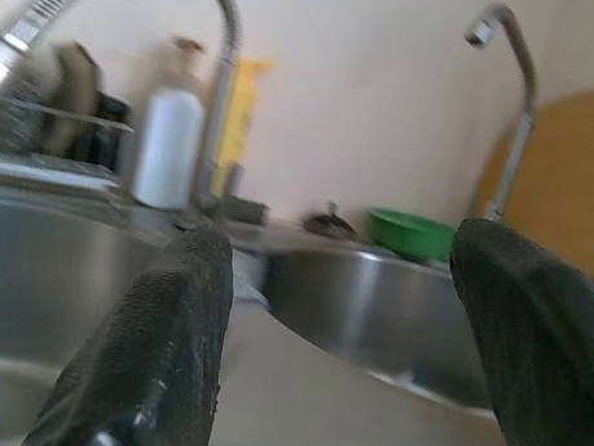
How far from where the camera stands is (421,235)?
0.684m

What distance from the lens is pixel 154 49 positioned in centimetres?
60.3

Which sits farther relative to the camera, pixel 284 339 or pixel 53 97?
pixel 53 97

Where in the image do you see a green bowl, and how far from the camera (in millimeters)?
(409, 233), 690 millimeters

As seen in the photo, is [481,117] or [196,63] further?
[481,117]

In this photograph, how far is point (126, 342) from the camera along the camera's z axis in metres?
0.062

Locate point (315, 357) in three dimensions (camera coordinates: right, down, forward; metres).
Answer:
(0.010, 0.075, 0.293)

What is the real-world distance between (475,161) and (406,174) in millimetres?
132

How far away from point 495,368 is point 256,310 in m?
0.295

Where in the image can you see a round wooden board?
(588, 180)

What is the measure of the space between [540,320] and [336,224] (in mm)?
663

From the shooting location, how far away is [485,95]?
2.740ft

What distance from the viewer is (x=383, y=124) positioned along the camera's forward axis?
776 millimetres

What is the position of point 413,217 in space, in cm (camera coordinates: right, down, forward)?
(18.1, -0.8, 80.9)

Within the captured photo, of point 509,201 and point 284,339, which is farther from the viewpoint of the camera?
point 509,201

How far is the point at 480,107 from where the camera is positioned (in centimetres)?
83.4

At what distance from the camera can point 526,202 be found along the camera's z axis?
777mm

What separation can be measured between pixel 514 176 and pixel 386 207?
0.201 m

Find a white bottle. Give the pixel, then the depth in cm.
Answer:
(167, 140), 57.0 cm

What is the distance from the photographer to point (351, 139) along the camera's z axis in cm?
75.8
